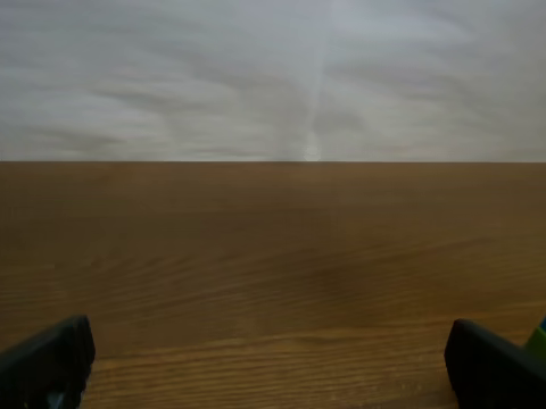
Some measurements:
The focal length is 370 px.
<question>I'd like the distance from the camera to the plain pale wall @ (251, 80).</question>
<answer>58.8cm.</answer>
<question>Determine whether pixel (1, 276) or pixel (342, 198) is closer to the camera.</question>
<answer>Pixel (1, 276).</answer>
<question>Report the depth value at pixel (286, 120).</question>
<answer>63.6cm.</answer>
